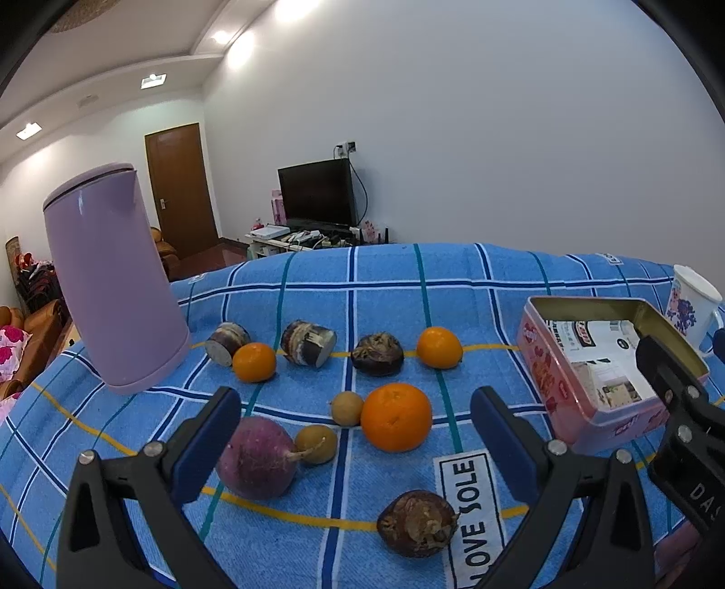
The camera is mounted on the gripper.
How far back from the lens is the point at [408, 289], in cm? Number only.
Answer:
29.5
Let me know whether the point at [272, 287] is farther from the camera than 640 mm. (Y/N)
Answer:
N
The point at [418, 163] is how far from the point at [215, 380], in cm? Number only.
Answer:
146.9
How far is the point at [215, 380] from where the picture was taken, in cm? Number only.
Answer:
23.5
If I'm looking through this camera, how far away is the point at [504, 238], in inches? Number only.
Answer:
46.1
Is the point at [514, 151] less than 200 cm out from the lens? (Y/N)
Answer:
Y
